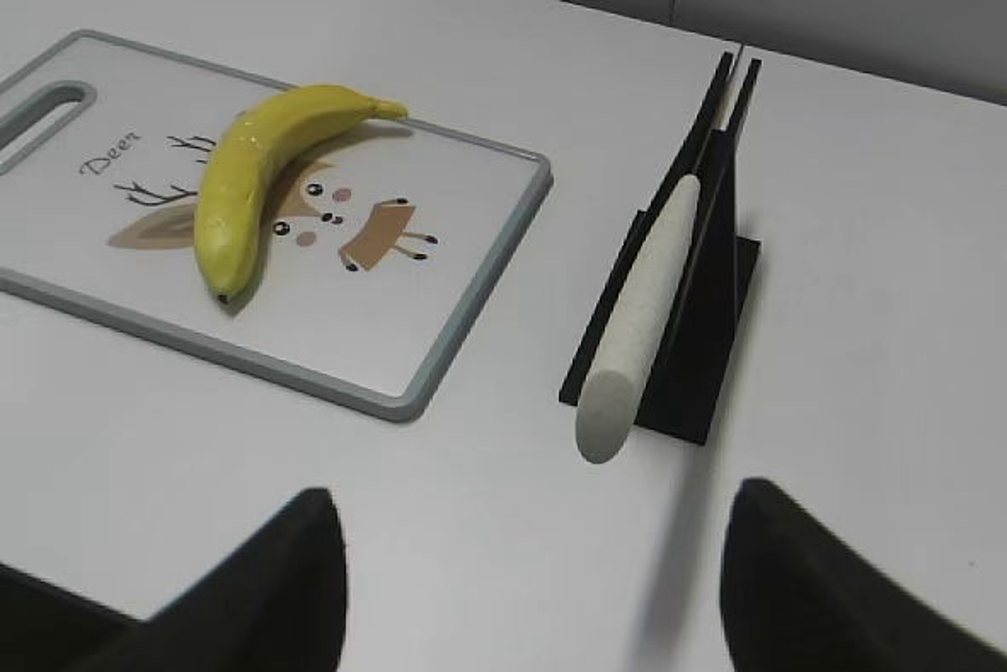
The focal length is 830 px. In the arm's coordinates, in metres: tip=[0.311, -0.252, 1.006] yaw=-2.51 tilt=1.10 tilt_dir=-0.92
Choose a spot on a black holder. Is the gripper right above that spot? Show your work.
Black holder: pixel (699, 336)
Going straight down, the gripper lands: below the image
Error right in the image ~ 0.081 m
Error up in the image ~ 0.242 m
Image right, in the arm's axes = (cos(yaw), sin(yaw)) = (cos(-2.51), sin(-2.51)) = (-0.807, -0.590)
Image up, in the arm's axes = (-sin(yaw), cos(yaw)) = (0.590, -0.807)
Move = error right * image right + error up * image up = 0.081 * (-0.807, -0.590) + 0.242 * (0.590, -0.807) = (0.077, -0.243) m
New position = tip + move = (0.311, -0.252) + (0.077, -0.243) = (0.388, -0.495) m
Length of the move = sqrt(0.077**2 + (-0.243)**2) = 0.255 m
Lined up (within 0.02 m)? 0.255 >= 0.02, so no
